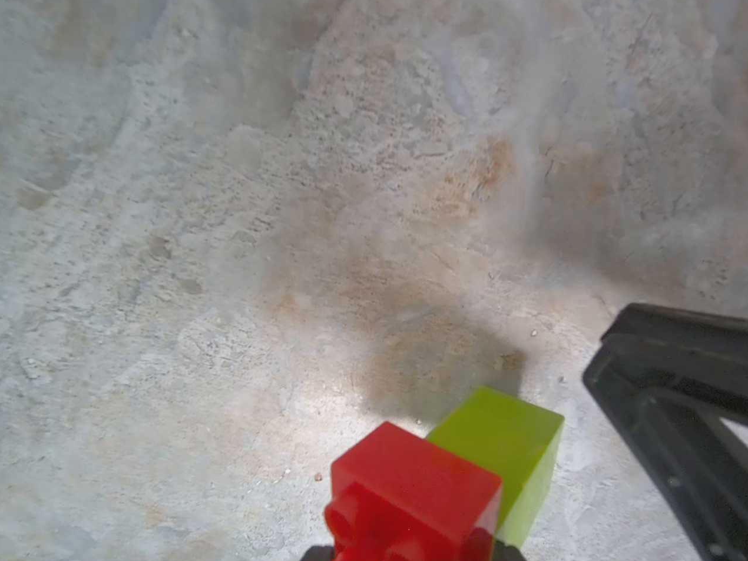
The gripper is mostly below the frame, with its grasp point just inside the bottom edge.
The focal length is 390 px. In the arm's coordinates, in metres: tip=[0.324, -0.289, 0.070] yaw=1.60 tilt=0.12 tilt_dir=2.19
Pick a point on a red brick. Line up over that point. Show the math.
Red brick: pixel (417, 491)
Spot straight below the gripper: (416, 560)
Offset right in the picture: about 0.000 m
Offset up in the picture: about 0.025 m
Picture right, in the arm's axes = (cos(yaw), sin(yaw)) = (cos(1.60), sin(1.60)) = (-0.029, 1.000)
Picture up, in the arm's axes = (-sin(yaw), cos(yaw)) = (-1.000, -0.029)
Move = offset right * picture right + offset up * picture up = 0.000 * (-0.029, 1.000) + 0.025 * (-1.000, -0.029) = (-0.025, -0.001) m
New position = tip + move = (0.324, -0.289) + (-0.025, -0.001) = (0.299, -0.290) m
Distance to move = sqrt((-0.025)^2 + (-0.001)^2) = 0.025 m
Lined up before the move (within 0.02 m)? 0.025 >= 0.02, so no
